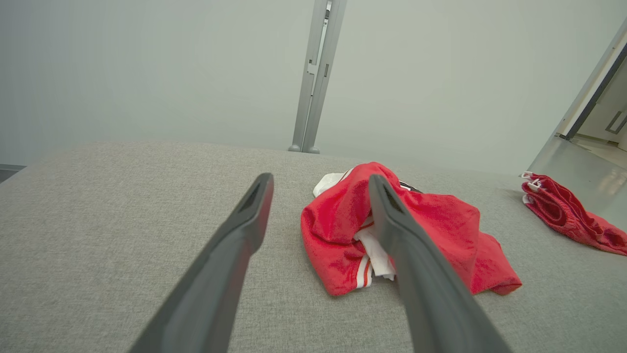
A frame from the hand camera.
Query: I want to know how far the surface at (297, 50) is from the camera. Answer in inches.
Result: 25.2 inches from the camera.
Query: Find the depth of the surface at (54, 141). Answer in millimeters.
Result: Around 661 millimeters.
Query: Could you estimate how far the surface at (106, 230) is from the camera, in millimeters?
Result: It's about 231 millimeters away.
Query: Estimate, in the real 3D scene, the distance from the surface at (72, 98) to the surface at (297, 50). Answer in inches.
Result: Looks like 24.4 inches.
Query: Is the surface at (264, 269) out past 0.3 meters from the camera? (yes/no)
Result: no
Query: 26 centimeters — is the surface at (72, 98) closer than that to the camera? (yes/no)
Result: no
